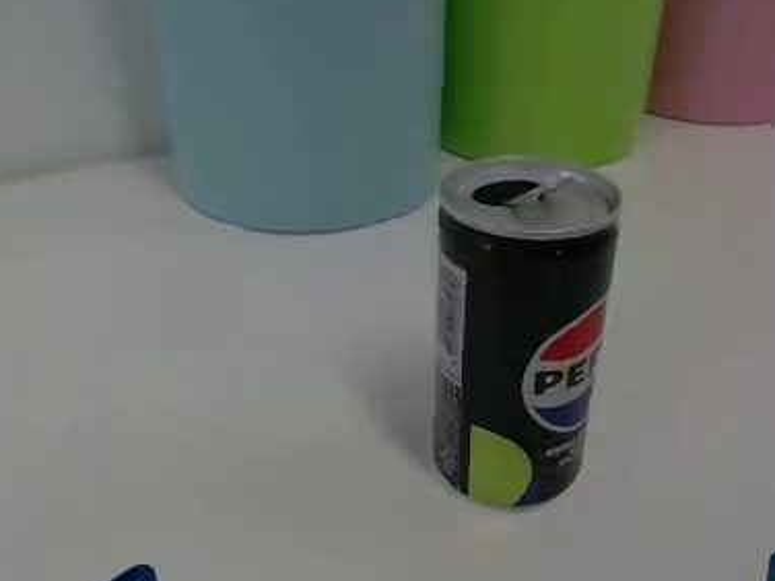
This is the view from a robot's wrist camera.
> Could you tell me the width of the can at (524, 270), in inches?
2 in.
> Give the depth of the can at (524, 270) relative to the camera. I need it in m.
0.22 m.
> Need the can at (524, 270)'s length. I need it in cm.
11 cm.
